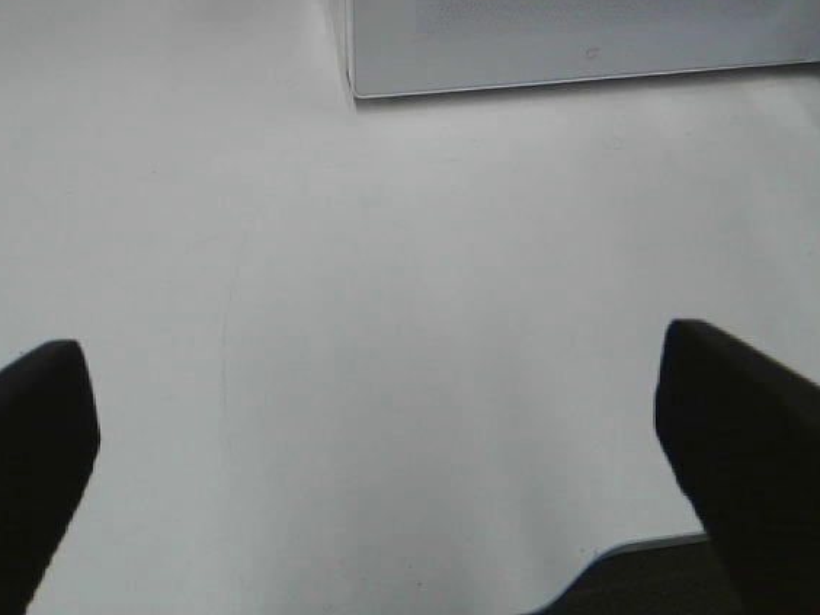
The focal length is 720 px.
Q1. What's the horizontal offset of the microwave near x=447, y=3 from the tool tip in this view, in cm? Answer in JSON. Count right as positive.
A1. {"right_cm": 5.1}

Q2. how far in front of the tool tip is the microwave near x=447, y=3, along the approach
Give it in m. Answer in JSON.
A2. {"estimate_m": 0.398}

